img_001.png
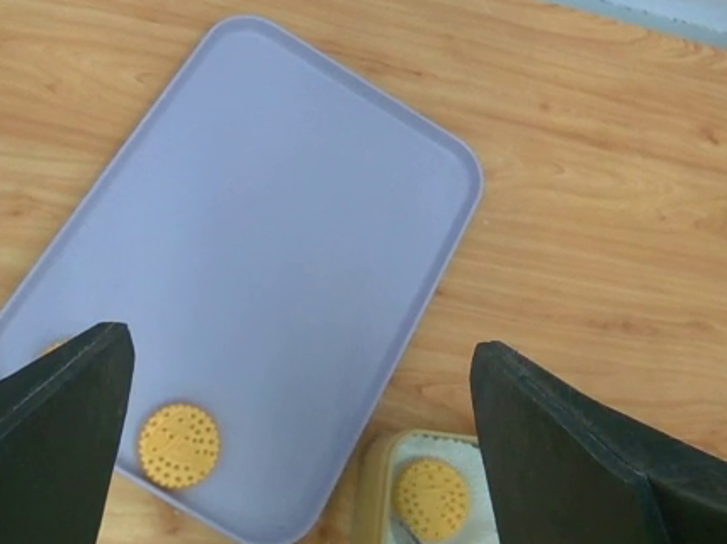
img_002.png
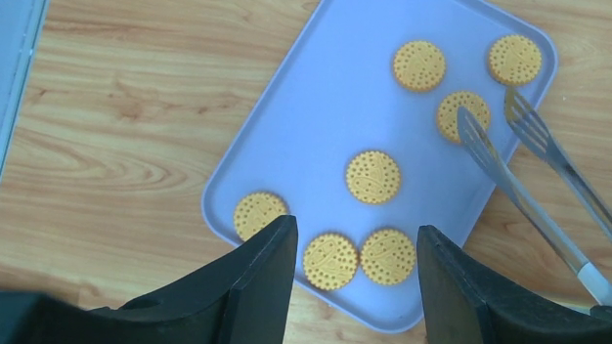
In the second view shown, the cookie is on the right.
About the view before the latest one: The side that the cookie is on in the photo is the left.
